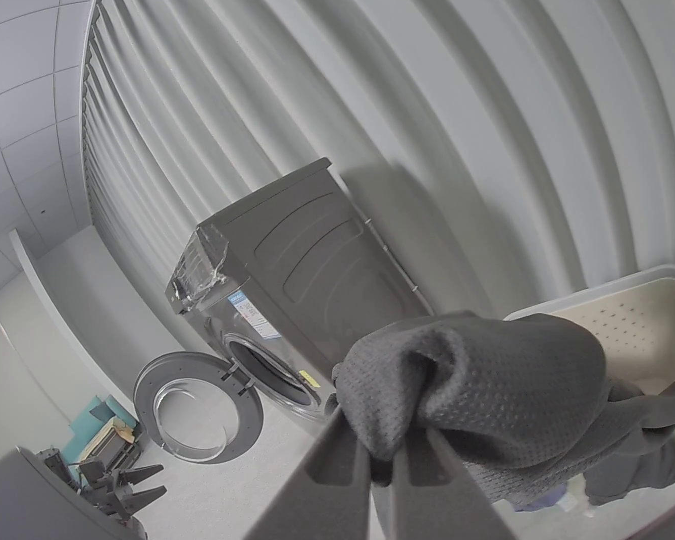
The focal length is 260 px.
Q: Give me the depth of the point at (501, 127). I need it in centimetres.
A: about 51 centimetres
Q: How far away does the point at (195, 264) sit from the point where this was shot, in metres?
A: about 0.49 metres
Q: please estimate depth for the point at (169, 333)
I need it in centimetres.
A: about 401 centimetres
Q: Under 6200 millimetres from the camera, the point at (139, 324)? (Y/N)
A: Y
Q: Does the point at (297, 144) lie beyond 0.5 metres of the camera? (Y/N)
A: Y
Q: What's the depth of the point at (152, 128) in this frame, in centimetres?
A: about 122 centimetres
